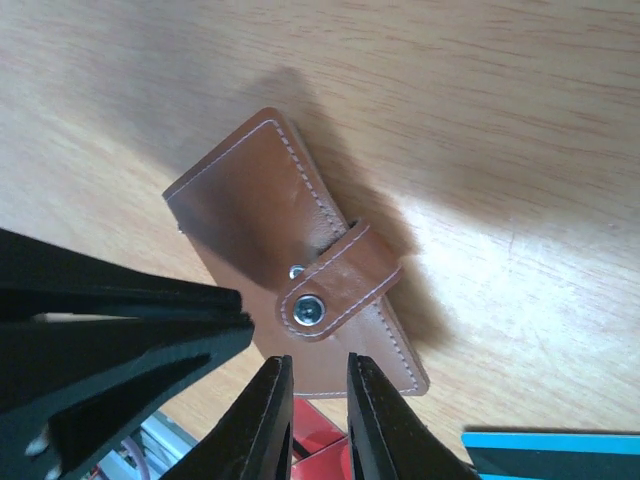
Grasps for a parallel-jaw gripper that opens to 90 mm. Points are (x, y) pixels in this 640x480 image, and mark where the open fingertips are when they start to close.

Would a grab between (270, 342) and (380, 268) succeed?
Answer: No

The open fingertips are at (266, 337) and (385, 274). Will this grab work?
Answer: No

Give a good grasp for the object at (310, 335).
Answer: [[262, 219], [390, 369]]

